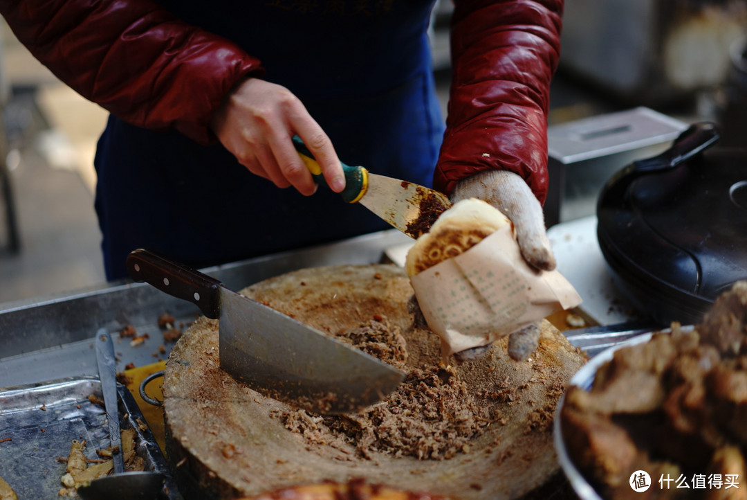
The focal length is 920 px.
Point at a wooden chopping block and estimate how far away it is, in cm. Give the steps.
Location: (282, 456)
Edge pixels: (166, 399), (554, 406)
Size in pixels = √((554 - 166)² + (406 - 399)²) = 388 px
Physical size ≈ 40.1 cm
Distance = focal length × physical size / size in pixels = 920 × 40.1 / 388 = 95.1 cm
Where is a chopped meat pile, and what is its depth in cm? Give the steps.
Location: (404, 411)
Edge pixels: (277, 411), (490, 411)
Size in pixels = 490 - 277 = 213 px
Physical size ≈ 22.9 cm
Distance = focal length × physical size / size in pixels = 920 × 22.9 / 213 = 98.9 cm
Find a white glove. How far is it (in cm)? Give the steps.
Location: (526, 236)
Edge pixels: (506, 170), (521, 360)
Size in pixels = √((521 - 506)² + (360 - 170)²) = 191 px
Physical size ≈ 20.3 cm
Distance = focal length × physical size / size in pixels = 920 × 20.3 / 191 = 97.8 cm
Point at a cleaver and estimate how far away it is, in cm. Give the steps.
Location: (272, 345)
Edge pixels: (127, 260), (375, 402)
Size in pixels = √((375 - 127)² + (402 - 260)²) = 286 px
Physical size ≈ 30.2 cm
Distance = focal length × physical size / size in pixels = 920 × 30.2 / 286 = 97.1 cm
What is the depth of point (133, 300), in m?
1.214
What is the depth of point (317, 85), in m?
1.266
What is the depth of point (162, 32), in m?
1.061
